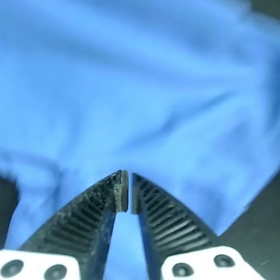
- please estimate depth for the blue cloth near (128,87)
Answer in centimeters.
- Approximately 18.9 cm.
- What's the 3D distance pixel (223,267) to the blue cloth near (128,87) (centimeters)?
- Around 13.8 cm.
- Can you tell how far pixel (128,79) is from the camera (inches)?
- Pixel (128,79) sits about 7.4 in away.
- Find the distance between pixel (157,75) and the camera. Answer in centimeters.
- Estimated at 19.0 cm.
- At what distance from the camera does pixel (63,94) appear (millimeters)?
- Estimated at 187 mm.
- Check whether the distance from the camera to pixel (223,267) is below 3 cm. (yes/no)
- no
